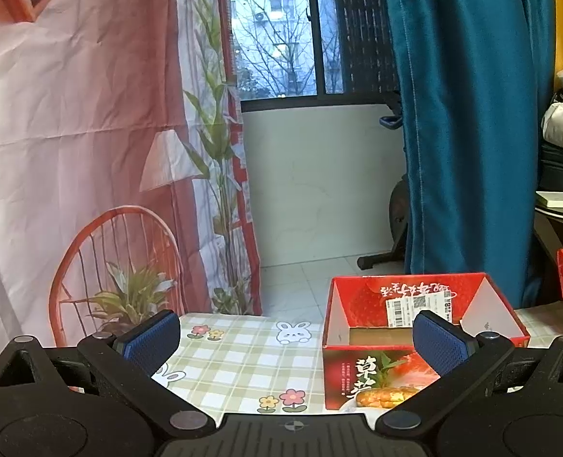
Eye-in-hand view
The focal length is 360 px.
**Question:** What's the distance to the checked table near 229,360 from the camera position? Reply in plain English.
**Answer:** That's 25.4 inches.

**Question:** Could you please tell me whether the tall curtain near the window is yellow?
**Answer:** No, the curtain near the window is teal blue.

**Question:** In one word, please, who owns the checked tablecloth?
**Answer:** Unknown

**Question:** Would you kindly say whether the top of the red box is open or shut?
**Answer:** It is open.

